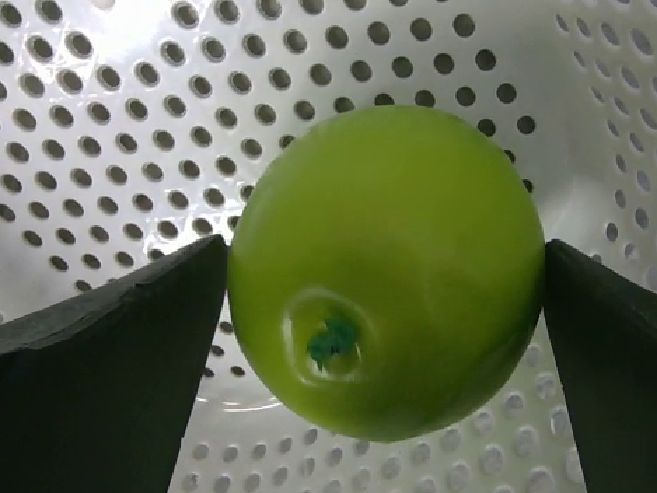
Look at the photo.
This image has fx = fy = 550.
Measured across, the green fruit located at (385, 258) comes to 7.1 centimetres.
